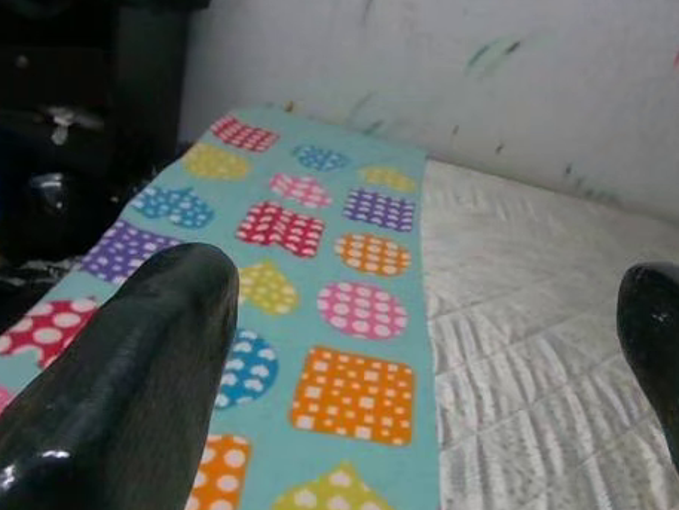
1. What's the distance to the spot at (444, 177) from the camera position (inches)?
around 53 inches
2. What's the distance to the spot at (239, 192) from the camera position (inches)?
around 40 inches
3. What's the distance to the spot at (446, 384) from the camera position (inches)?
around 29 inches
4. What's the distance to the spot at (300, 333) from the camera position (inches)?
around 30 inches
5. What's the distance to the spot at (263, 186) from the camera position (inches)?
around 42 inches
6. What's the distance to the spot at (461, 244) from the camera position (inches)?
around 42 inches
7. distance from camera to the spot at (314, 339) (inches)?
around 29 inches
